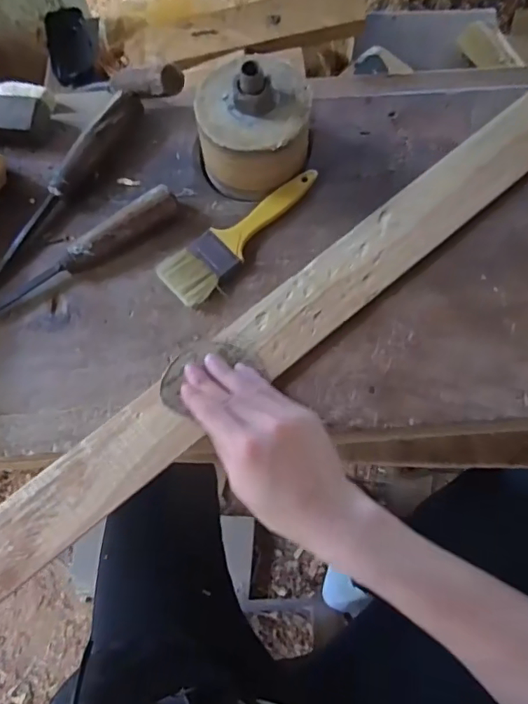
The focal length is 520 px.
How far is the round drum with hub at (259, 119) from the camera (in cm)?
47.5
